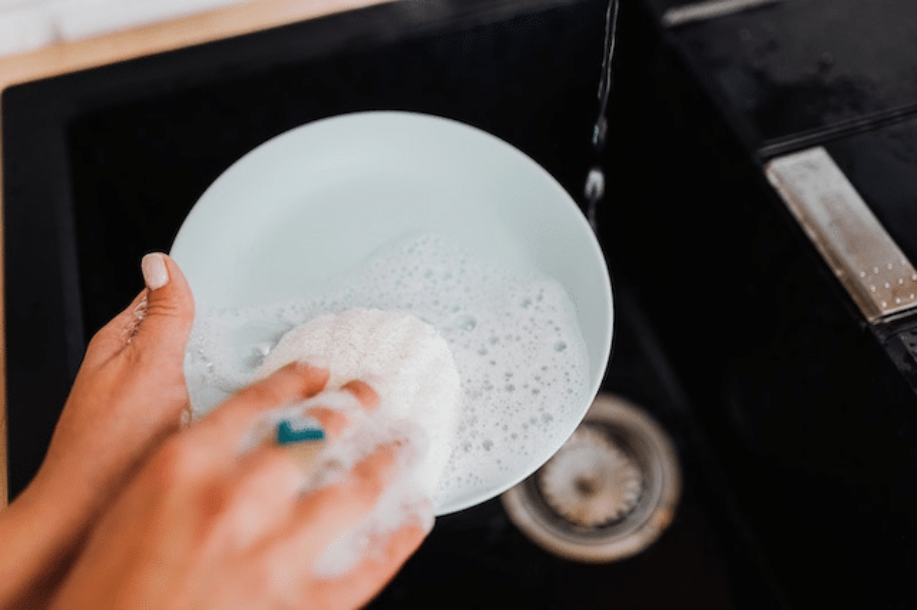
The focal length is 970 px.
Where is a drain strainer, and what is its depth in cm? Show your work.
Location: (602, 487)
Edges: (536, 543), (665, 433)
Size in pixels = sqrt((665 - 536)^2 + (543 - 433)^2) = 170 px
Actual size: about 10.3 cm
Distance from the camera = focal length * actual size / size in pixels = 970 * 10.3 / 170 = 58.8 cm
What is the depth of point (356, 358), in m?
0.393
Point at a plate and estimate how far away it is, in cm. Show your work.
Location: (390, 202)
Edges: (201, 198), (601, 249)
Size in pixels = sqrt((601 - 201)^2 + (249 - 198)^2) = 403 px
Actual size: about 20.0 cm
Distance from the camera = focal length * actual size / size in pixels = 970 * 20.0 / 403 = 48.1 cm
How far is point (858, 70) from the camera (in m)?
0.485
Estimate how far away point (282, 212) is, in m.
0.488
